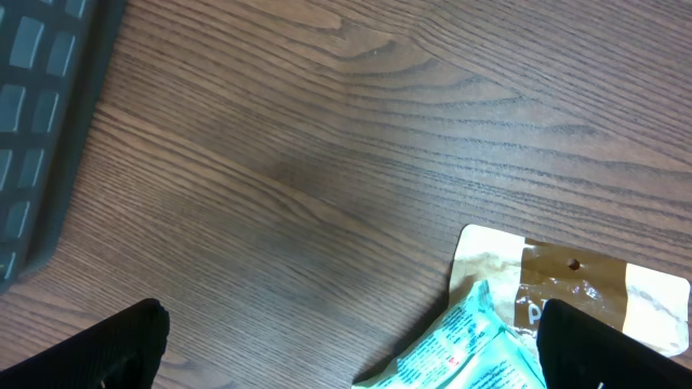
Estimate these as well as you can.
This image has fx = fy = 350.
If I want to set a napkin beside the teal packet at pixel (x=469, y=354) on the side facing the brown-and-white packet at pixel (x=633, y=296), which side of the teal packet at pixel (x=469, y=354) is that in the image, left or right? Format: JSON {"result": "right"}
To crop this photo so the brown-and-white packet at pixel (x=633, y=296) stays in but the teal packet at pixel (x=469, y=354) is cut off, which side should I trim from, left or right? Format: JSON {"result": "left"}
